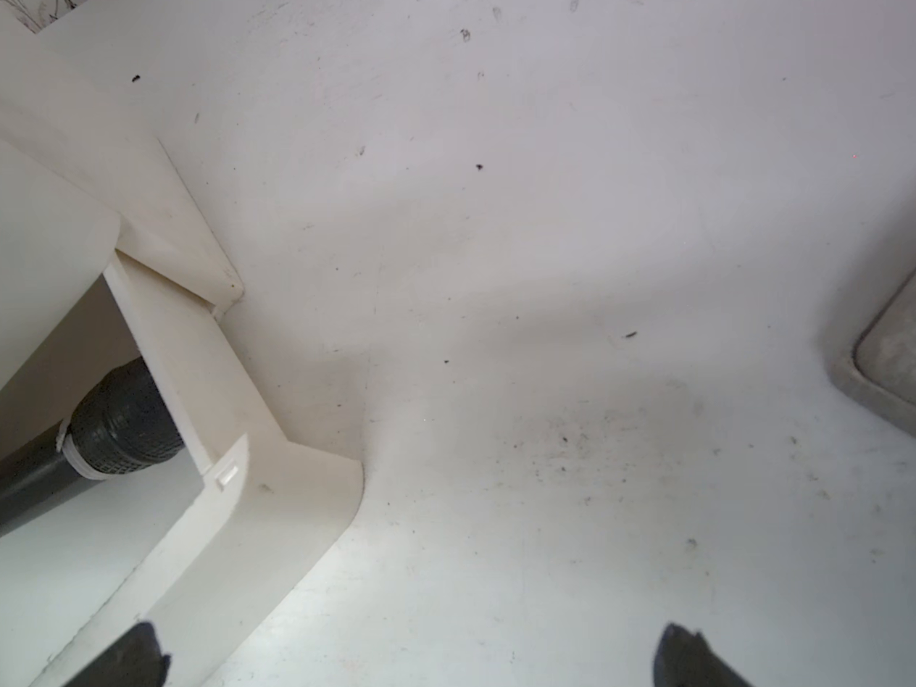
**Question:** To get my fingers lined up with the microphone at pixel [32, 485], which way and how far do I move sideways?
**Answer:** About 18.1 centimetres left, I think.

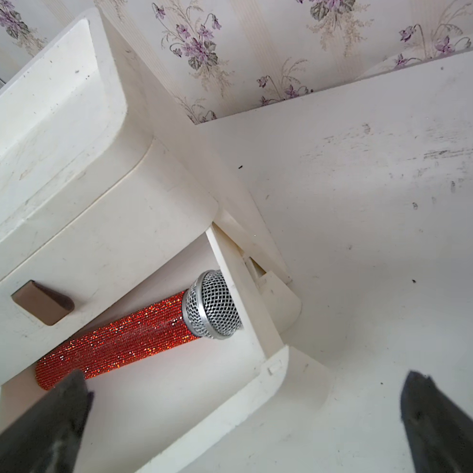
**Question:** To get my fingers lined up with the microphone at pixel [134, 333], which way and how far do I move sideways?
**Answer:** About 9.2 centimetres left, I think.

